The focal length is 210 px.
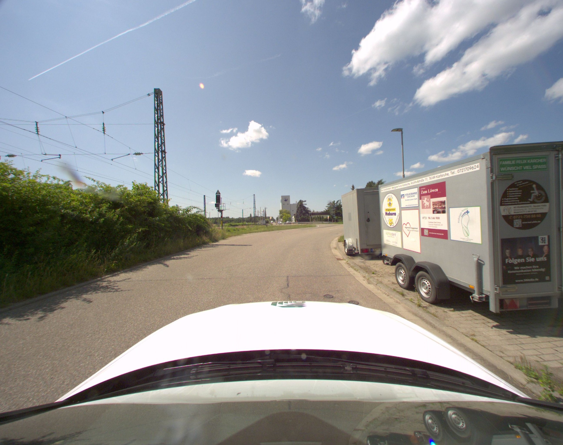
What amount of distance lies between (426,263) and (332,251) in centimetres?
627

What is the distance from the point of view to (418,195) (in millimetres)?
4115

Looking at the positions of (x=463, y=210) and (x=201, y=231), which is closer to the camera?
(x=463, y=210)

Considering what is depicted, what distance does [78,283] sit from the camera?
5052 mm

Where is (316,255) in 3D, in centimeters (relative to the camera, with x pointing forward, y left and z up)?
(914, -135, -146)

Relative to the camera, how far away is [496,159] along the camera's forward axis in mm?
2772

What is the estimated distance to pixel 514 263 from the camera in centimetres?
281

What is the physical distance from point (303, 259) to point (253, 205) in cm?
6691

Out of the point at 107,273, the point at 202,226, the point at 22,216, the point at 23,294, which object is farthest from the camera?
the point at 202,226

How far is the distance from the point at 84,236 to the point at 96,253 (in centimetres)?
133

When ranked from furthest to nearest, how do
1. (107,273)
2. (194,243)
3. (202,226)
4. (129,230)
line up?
(202,226)
(194,243)
(129,230)
(107,273)

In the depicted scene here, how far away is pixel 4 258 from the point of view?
4234 mm

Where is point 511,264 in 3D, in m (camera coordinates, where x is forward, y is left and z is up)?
(2.81, -3.01, -0.56)

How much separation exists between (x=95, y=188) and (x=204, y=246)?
5.86m

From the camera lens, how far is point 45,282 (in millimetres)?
4635

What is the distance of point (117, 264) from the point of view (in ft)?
21.5

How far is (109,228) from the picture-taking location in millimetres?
7361

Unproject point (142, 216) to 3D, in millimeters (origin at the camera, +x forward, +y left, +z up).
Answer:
(9037, 6143, 184)

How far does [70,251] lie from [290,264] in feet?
21.1

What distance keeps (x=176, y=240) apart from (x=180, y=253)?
1156 millimetres

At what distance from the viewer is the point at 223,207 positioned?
105 feet

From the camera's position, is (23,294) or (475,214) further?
(23,294)
